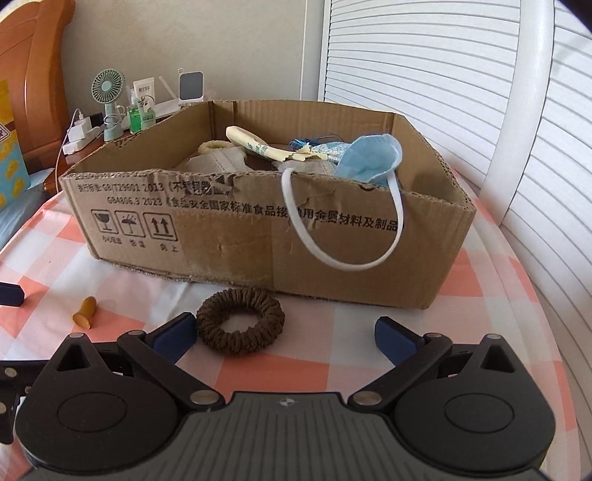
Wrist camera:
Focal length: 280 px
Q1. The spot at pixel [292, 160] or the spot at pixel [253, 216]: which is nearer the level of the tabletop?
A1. the spot at pixel [292, 160]

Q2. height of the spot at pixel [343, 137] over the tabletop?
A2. 1.6 centimetres

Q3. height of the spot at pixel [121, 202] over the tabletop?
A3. 6.1 centimetres

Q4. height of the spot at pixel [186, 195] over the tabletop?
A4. 6.7 centimetres

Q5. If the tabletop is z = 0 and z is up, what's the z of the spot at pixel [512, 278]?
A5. 0.0 centimetres

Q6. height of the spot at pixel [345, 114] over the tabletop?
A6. 4.7 centimetres

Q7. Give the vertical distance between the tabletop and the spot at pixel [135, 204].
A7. 5.9 centimetres

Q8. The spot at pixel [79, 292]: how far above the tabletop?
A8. 0.0 centimetres

